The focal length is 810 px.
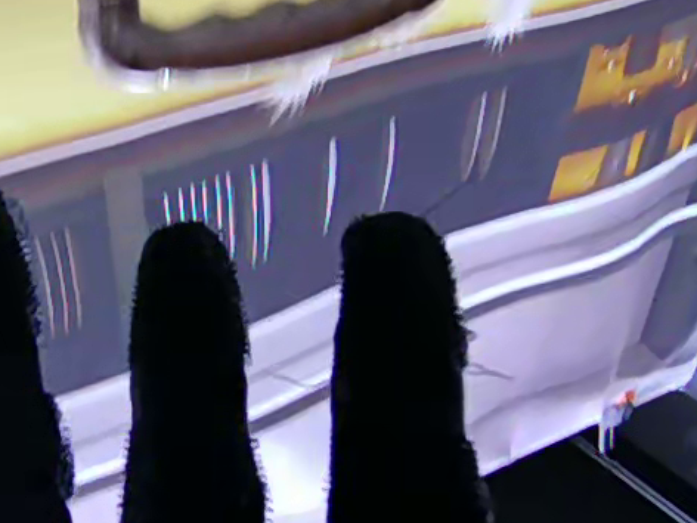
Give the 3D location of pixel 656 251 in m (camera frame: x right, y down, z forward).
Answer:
(0.344, -0.010, 1.095)

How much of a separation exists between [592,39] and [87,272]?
51.4 cm

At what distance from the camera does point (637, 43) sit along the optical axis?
2.848 feet

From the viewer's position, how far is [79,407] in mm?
621

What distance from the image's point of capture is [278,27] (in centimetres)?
59.6

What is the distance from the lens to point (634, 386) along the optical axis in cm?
123.3

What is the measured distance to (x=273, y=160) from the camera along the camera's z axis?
0.65m

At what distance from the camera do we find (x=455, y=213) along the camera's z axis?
2.718 feet

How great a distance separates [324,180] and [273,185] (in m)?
0.05

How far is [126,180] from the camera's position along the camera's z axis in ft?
1.87

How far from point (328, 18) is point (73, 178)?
0.23 meters

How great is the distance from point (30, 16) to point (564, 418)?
91.3cm

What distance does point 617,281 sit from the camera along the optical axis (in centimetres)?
107.5

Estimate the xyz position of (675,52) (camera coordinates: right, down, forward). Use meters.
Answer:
(0.303, -0.204, 0.916)

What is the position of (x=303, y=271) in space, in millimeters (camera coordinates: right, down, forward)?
(-43, 9, 729)

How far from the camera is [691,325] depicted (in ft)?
4.09

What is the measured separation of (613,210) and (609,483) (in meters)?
1.36

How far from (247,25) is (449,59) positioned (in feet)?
0.69
